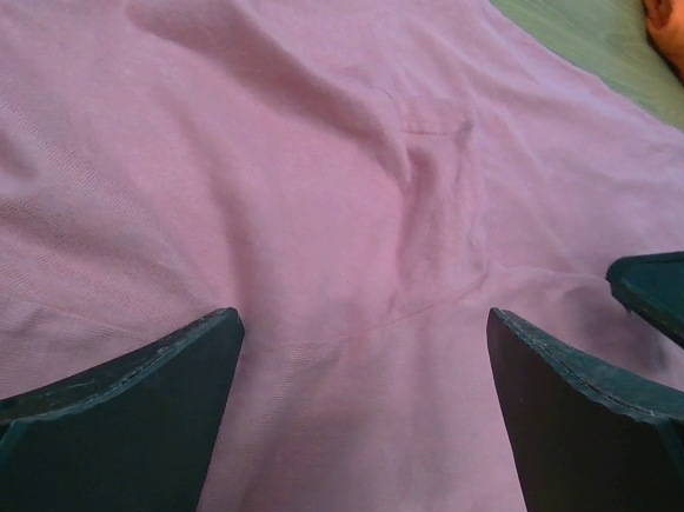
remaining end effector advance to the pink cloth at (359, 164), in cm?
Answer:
8.0 centimeters
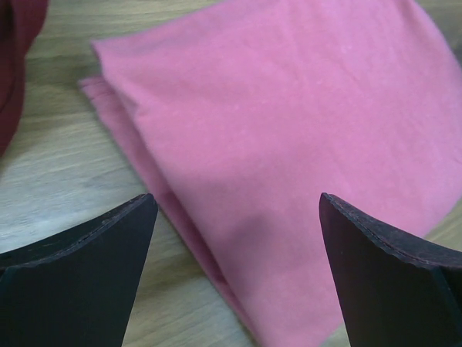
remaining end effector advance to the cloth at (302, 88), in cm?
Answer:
9.2 centimeters
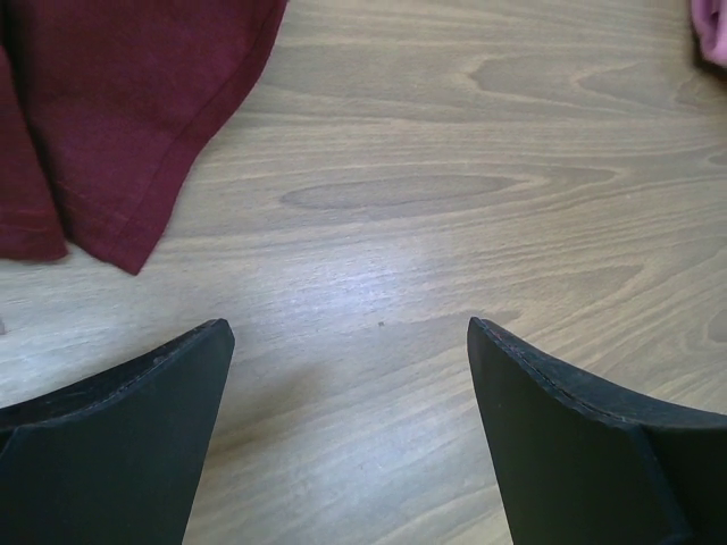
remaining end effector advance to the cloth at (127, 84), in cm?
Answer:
6.4 centimeters
